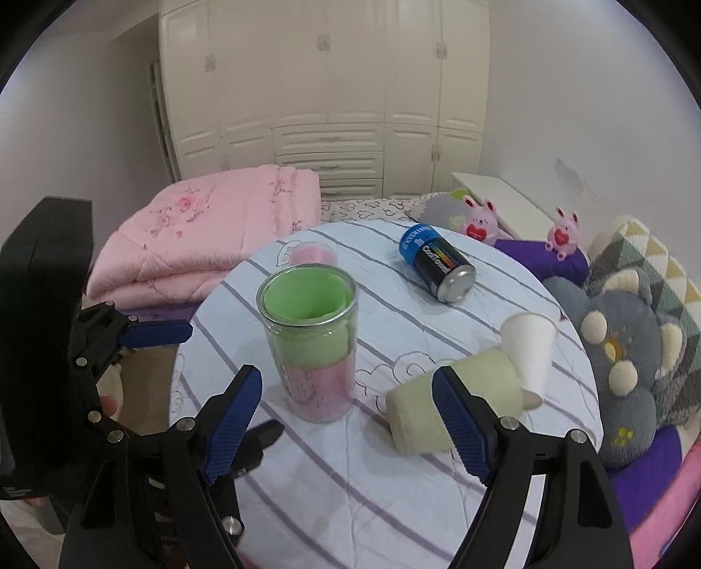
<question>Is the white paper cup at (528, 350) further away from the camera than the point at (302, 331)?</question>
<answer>yes</answer>
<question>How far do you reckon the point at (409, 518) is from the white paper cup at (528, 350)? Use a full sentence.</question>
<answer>Measured point to point, the point at (409, 518) and the white paper cup at (528, 350) are 18.6 cm apart.</answer>
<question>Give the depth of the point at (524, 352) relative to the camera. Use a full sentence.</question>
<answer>The point at (524, 352) appears at a camera distance of 21.4 cm.</answer>
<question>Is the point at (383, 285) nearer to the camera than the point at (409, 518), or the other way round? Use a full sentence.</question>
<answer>Of the point at (409, 518) and the point at (383, 285), the camera is closer to the point at (409, 518).</answer>
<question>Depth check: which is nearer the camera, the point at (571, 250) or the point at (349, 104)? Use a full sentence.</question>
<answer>In the depth comparison of the point at (571, 250) and the point at (349, 104), the closer one is the point at (571, 250).</answer>
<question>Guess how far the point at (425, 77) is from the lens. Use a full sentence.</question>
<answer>In camera coordinates, the point at (425, 77) has a depth of 130.4 cm.</answer>
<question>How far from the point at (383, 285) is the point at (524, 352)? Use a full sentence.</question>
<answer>The distance of the point at (524, 352) from the point at (383, 285) is about 20.7 cm.</answer>
